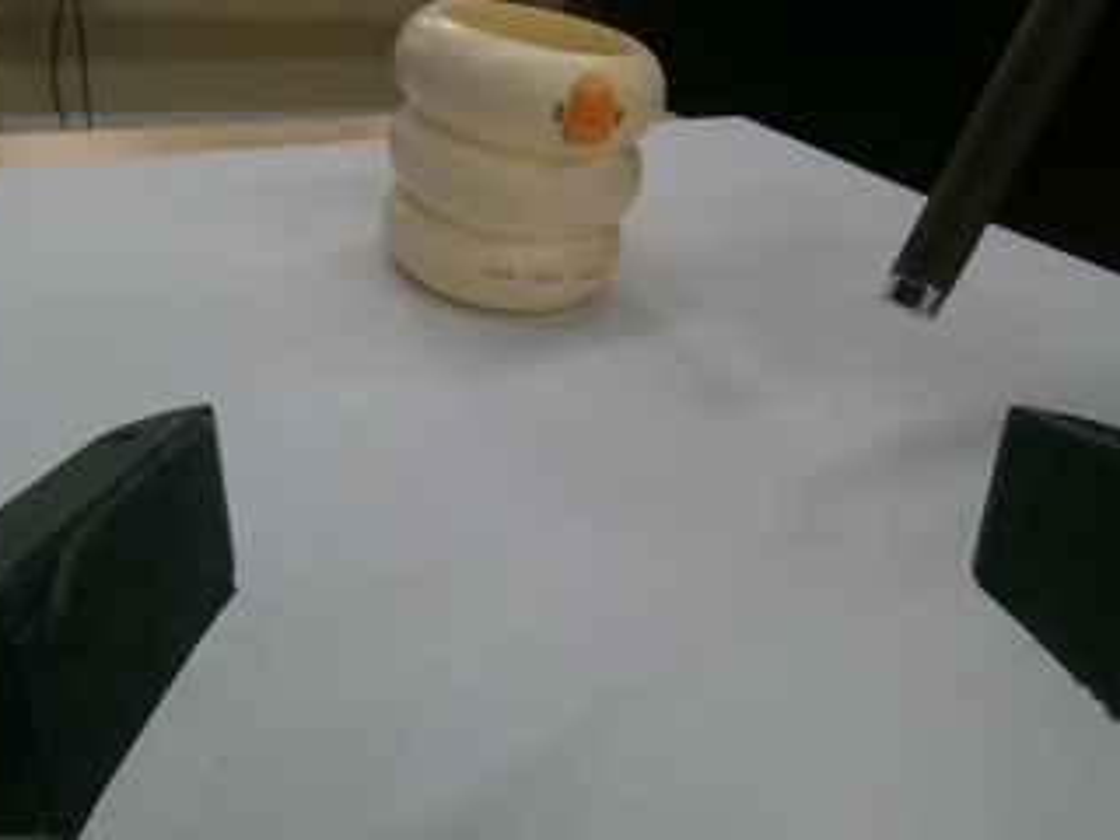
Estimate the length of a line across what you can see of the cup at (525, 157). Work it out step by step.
Actual size ≈ 9.6 cm
Edges: (388, 147), (640, 167)
Apparent size = √((640 − 388)² + (167 − 147)²) = 253 px
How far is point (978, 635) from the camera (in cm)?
20.7
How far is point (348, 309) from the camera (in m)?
0.286
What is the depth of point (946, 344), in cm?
35.3
